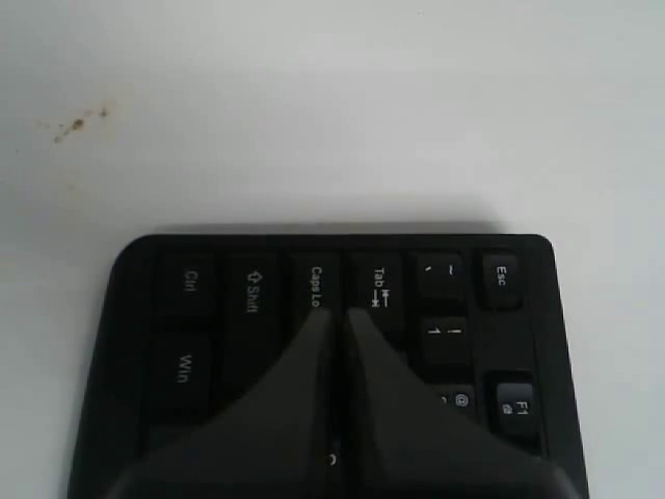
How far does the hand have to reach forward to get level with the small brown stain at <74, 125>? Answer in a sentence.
In the gripper's forward direction, the gap from the tips to the small brown stain at <74, 125> measures 0.087 m.
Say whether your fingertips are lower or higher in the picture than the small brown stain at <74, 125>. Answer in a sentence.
The fingertips are lower in the picture.
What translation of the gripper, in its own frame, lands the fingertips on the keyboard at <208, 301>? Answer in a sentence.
Getting the fingertips onto the keyboard at <208, 301> requires moving 0.037 m to the left, 0.001 m up and 0.033 m forward.
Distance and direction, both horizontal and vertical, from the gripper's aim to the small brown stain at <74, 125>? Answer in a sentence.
Pointing the fingers straight at the small brown stain at <74, 125> calls for a shift of 0.093 m to the left and 0.044 m up.
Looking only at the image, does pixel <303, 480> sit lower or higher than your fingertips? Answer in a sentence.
In the image, pixel <303, 480> appears lower than the fingertips.
